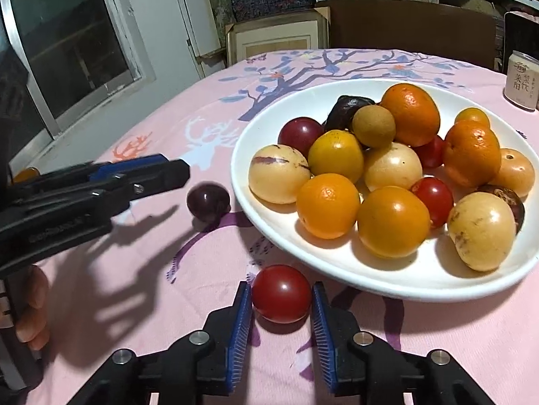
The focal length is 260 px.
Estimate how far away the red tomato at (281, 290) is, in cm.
12.8
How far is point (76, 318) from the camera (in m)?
0.153
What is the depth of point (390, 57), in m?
0.420
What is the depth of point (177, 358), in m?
0.067
